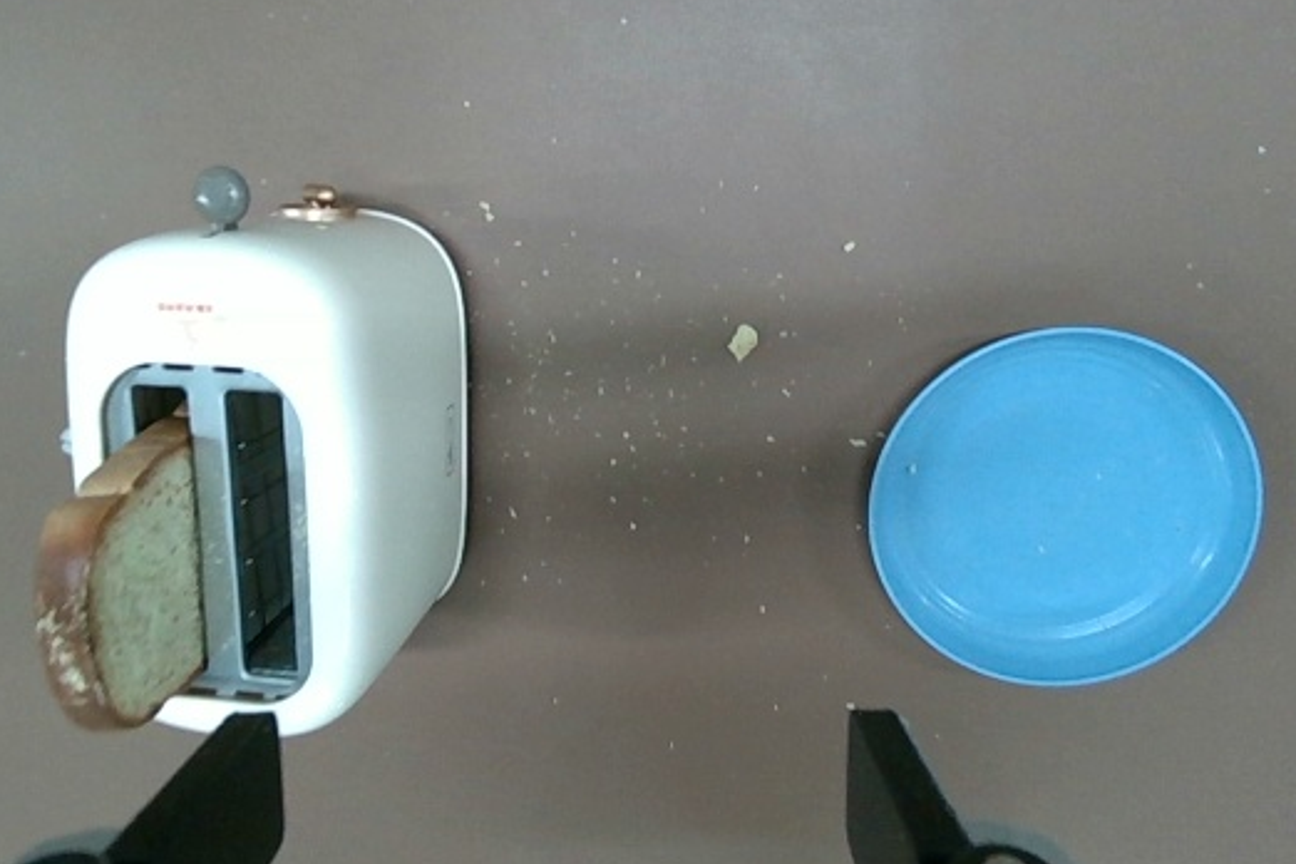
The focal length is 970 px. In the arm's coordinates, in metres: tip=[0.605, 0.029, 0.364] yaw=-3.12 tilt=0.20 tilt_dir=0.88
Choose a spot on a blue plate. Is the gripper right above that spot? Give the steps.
Blue plate: at (1063, 500)
Going straight down, the gripper lands at: (698, 321)
Gap right in the picture ≈ 0.196 m
Gap up in the picture ≈ -0.096 m
Picture right, in the arm's axes = (cos(yaw), sin(yaw)) = (cos(-3.12), sin(-3.12)) = (-1.000, -0.022)
Picture up, in the arm's axes = (-sin(yaw), cos(yaw)) = (0.022, -1.000)
Move = gap right × picture right + gap up × picture up = 0.196 × (-1.000, -0.022) + (-0.096) × (0.022, -1.000) = (-0.198, 0.092) m
Target = tip + move = (0.605, 0.029) + (-0.198, 0.092) = (0.407, 0.121) m
Length of the move = √((-0.198)² + 0.092²) = 0.218 m
Lined up (within 0.02 m)? 0.218 ≥ 0.02, so no
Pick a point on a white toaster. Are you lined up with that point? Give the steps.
White toaster: at (304, 331)
Going straight down, the gripper lands at: (698, 321)
Gap right in the picture ≈ -0.146 m
Gap up in the picture ≈ 0.026 m
Picture right, in the arm's axes = (cos(yaw), sin(yaw)) = (cos(-3.12), sin(-3.12)) = (-1.000, -0.022)
Picture up, in the arm's axes = (-sin(yaw), cos(yaw)) = (0.022, -1.000)
Move = gap right × picture right + gap up × picture up = -0.146 × (-1.000, -0.022) + 0.026 × (0.022, -1.000) = (0.147, -0.023) m
Target = tip + move = (0.605, 0.029) + (0.147, -0.023) = (0.752, 0.006) m
Length of the move = √(0.147² + (-0.023)²) = 0.149 m
Lined up (within 0.02 m)? 0.149 ≥ 0.02, so no
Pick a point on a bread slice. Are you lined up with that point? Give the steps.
Bread slice: at (120, 636)
Going straight down, the gripper lands at: (698, 321)
Gap right in the picture ≈ -0.206 m
Gap up in the picture ≈ -0.080 m
Picture right, in the arm's axes = (cos(yaw), sin(yaw)) = (cos(-3.12), sin(-3.12)) = (-1.000, -0.022)
Picture up, in the arm's axes = (-sin(yaw), cos(yaw)) = (0.022, -1.000)
Move = gap right × picture right + gap up × picture up = -0.206 × (-1.000, -0.022) + (-0.080) × (0.022, -1.000) = (0.204, 0.085) m
Target = tip + move = (0.605, 0.029) + (0.204, 0.085) = (0.809, 0.114) m
Length of the move = √(0.204² + 0.085²) = 0.221 m
Lined up (within 0.02 m)? 0.221 ≥ 0.02, so no
